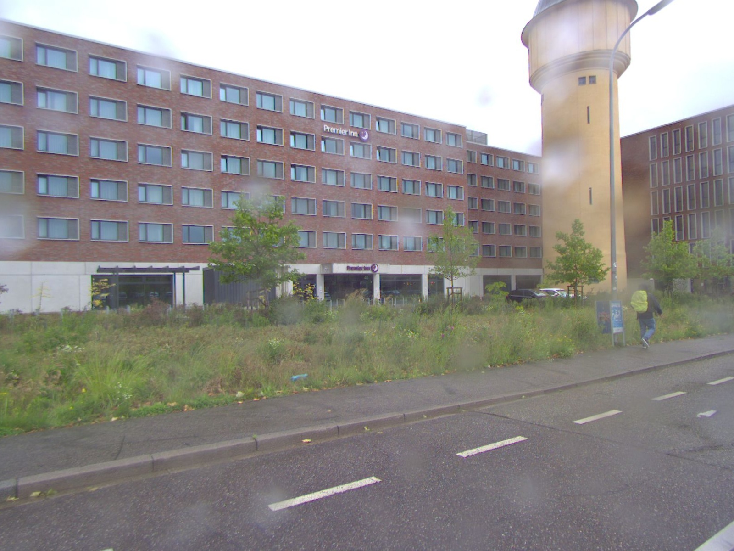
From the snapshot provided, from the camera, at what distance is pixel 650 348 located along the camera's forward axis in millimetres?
11520

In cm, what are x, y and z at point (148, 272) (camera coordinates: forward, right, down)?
(3572, -1743, -27)

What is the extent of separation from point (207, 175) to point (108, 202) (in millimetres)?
7875

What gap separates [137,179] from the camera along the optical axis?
35.3 metres

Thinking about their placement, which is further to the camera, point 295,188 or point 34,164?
point 295,188

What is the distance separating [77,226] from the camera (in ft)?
108

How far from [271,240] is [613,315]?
35.4 feet

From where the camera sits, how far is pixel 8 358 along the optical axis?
24.8 feet

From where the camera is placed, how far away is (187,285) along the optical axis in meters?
37.1

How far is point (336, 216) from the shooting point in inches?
1767

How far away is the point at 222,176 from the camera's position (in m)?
38.9

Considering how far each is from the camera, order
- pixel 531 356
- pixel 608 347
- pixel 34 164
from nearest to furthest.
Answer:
pixel 531 356
pixel 608 347
pixel 34 164

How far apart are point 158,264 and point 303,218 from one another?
13452 millimetres

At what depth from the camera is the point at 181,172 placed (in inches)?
1459

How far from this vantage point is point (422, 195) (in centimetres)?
5101

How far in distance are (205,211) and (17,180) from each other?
12868 millimetres

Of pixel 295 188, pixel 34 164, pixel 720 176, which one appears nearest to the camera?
pixel 34 164

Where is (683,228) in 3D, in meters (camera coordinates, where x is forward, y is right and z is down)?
(55.62, 38.38, -5.46)

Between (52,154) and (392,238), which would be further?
(392,238)

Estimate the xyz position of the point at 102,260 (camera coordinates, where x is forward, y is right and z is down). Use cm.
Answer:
(3381, -2001, -111)

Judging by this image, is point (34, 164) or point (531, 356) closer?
point (531, 356)

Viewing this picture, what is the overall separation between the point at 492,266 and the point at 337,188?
91.4 ft

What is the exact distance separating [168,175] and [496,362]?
34.2m
